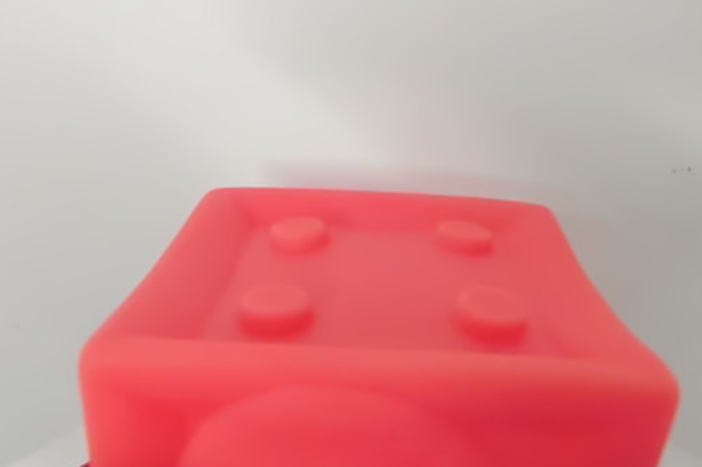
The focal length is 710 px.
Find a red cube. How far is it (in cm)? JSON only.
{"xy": [339, 363], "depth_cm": 6.7}
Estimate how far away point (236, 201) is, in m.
0.104
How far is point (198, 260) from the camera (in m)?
0.085
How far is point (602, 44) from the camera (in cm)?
13.1
